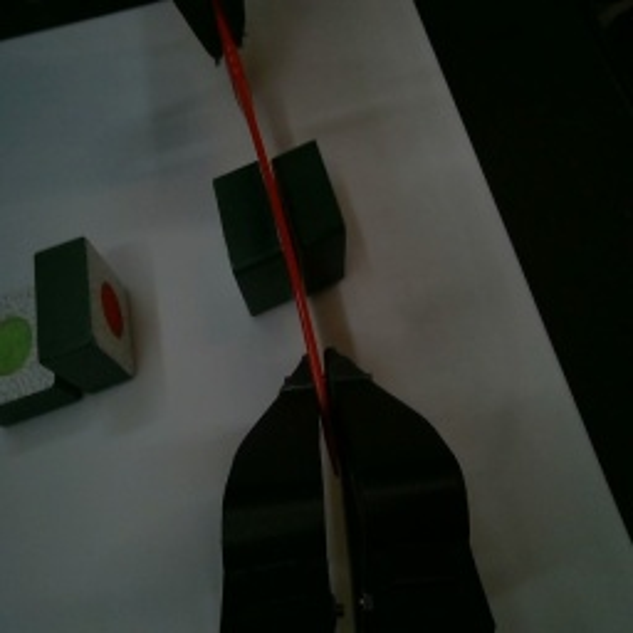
the dark green sushi block @ [273, 223] → the spot at [75, 218] length (centimeters): 11.2
the dark green sushi block @ [273, 223] distance from lens (centimeters): 13.8
the spot at [80, 406] distance from the spot at [451, 147] (centimeters): 19.0
the spot at [75, 218] depth value (centimeters): 18.4
the spot at [451, 147] z distance from camera (centimeters): 18.5
lens-to-spot at [552, 384] distance (centimeters): 15.1
depth of the spot at [80, 406] (centimeters): 15.9
depth reading for the spot at [468, 335] (centimeters): 15.8
